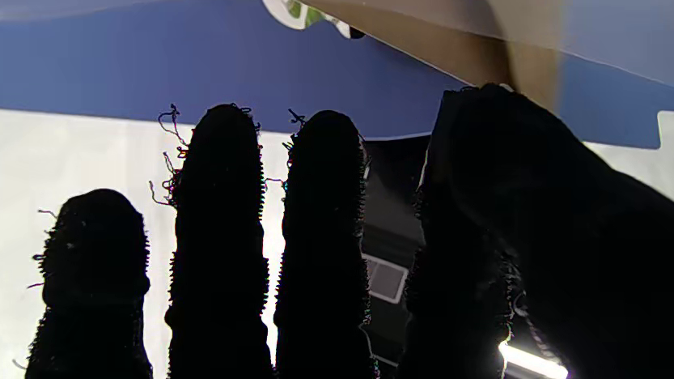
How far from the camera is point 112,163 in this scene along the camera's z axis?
44.6cm

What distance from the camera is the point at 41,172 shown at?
1.228 ft

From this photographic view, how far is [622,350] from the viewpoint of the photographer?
0.057m

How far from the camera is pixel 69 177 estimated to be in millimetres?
404

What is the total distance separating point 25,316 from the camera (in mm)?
395

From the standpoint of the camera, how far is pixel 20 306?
1.276 ft

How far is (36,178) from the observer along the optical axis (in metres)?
0.372

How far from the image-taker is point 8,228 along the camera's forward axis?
0.359 meters

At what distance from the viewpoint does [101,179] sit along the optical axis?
17.29 inches
